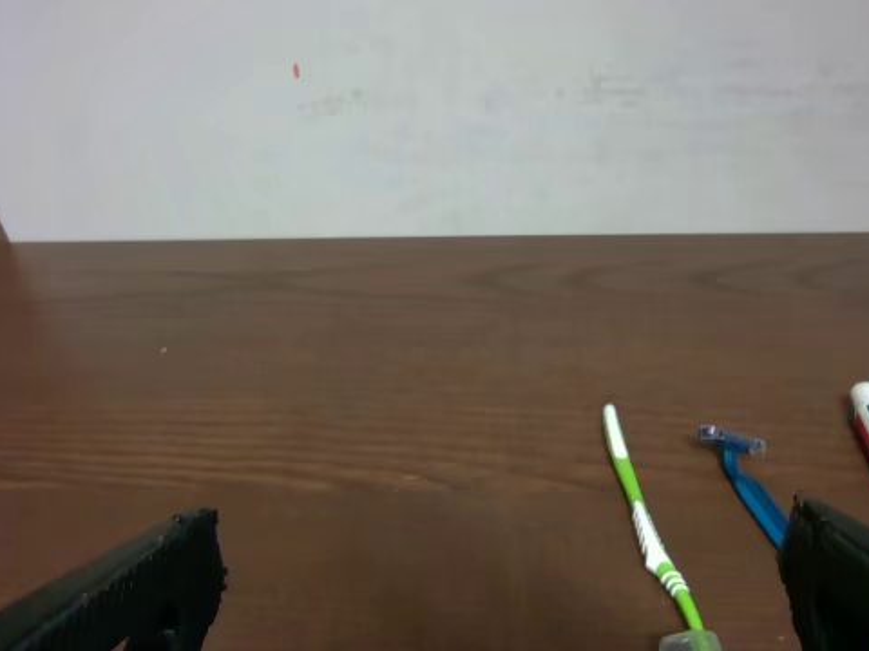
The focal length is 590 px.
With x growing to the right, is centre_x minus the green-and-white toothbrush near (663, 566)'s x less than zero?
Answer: Yes.
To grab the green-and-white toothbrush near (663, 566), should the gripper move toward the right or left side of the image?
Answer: Right.
